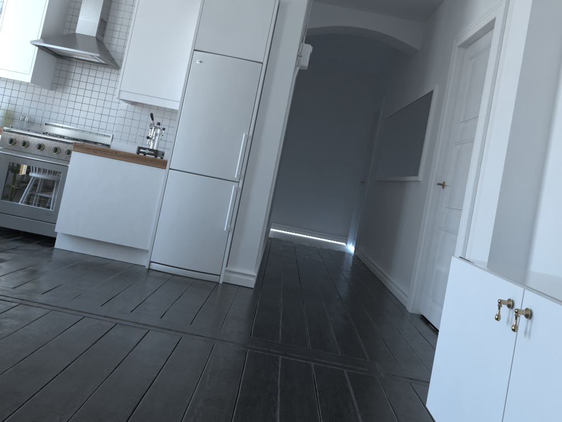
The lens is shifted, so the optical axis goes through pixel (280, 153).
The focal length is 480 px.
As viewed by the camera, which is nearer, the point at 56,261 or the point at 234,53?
the point at 56,261

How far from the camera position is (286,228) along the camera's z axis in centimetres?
871

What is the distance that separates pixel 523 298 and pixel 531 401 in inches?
10.5

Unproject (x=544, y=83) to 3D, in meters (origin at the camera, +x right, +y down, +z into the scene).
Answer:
(1.37, -0.36, 2.51)

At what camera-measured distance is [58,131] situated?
4.77 m

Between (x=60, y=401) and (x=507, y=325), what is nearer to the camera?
(x=507, y=325)

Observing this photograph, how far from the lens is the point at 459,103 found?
4.17 m

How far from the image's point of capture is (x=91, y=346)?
2.18 m

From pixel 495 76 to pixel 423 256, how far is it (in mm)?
1670

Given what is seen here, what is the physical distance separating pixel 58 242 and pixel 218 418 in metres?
2.71

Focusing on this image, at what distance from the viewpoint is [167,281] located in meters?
3.58

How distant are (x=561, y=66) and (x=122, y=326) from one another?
2.65m

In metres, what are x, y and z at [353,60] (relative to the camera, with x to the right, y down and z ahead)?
(1.22, -1.56, 8.11)

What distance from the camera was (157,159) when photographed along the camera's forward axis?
392 centimetres

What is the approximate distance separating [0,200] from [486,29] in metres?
4.22

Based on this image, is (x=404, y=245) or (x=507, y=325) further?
(x=404, y=245)

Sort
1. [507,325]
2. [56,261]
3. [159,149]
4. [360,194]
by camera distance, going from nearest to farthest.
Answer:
[507,325] < [56,261] < [159,149] < [360,194]

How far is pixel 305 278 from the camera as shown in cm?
474

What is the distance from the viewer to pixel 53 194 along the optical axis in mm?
4098

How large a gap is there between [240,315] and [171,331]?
0.63m

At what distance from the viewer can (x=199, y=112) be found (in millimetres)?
3917

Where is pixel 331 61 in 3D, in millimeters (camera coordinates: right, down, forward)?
(889, -1609, 8459)

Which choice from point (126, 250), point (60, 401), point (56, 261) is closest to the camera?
point (60, 401)
